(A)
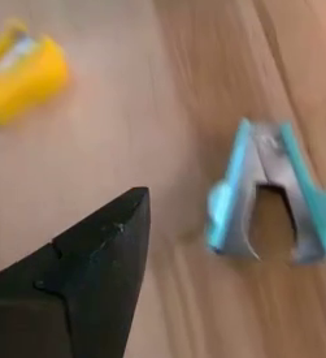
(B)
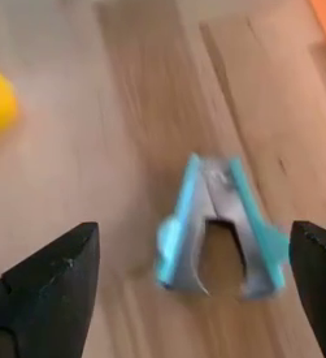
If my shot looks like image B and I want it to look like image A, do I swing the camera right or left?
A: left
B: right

A

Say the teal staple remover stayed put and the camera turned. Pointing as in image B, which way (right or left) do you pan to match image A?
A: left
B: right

A

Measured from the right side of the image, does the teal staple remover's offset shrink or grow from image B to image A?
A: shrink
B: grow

A

